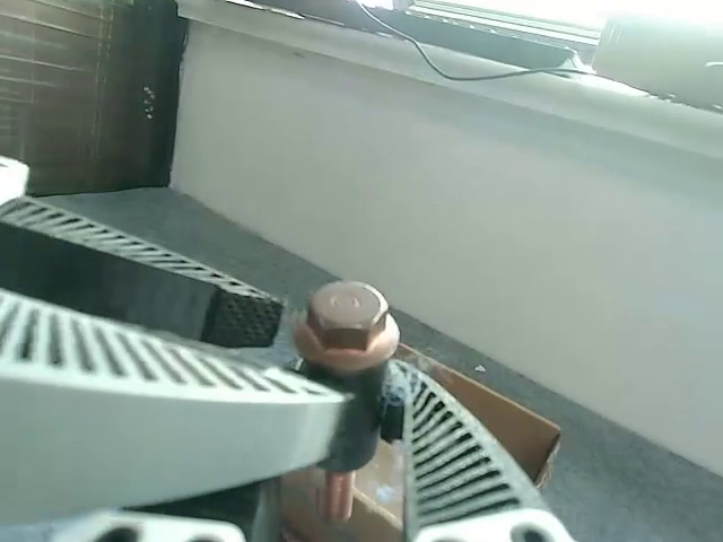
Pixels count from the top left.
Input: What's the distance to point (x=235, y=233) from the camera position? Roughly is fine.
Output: about 70 cm
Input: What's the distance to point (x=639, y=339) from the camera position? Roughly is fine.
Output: about 44 cm
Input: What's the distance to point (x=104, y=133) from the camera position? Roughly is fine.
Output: about 70 cm
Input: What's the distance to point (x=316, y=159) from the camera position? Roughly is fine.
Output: about 61 cm
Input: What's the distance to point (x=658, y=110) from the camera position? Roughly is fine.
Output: about 37 cm
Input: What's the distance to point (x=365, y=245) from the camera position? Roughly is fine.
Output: about 59 cm
